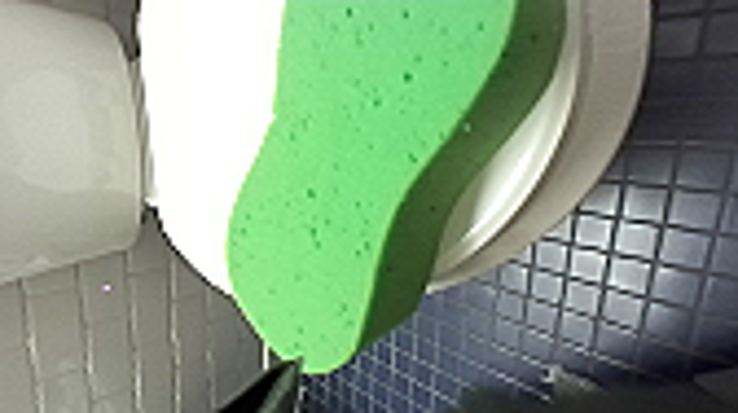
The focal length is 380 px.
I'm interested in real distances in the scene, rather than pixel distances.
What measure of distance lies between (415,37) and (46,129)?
46.9 centimetres

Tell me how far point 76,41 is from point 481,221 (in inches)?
19.77

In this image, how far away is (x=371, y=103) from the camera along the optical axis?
158mm

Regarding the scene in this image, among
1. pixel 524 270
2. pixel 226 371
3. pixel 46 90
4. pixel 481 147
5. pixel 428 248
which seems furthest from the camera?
pixel 226 371

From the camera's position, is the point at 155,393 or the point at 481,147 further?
the point at 155,393

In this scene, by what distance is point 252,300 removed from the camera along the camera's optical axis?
22.9cm

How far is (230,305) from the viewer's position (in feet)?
3.068

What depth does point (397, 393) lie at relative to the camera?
2.815ft

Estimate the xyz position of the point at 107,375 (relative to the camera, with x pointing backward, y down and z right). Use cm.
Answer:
(-74.0, 32.2, -48.7)

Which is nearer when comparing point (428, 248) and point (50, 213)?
point (428, 248)

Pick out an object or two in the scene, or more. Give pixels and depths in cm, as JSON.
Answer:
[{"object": "sponge", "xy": [371, 164], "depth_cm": 16.1}]

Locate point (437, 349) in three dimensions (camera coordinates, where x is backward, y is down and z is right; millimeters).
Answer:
(-767, 279, 158)

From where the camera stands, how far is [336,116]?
0.563ft

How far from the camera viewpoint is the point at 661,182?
0.484m

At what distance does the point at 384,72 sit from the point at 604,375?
0.615 meters

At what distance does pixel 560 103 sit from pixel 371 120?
0.277 ft

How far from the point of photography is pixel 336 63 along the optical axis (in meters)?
0.168

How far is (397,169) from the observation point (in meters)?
0.153
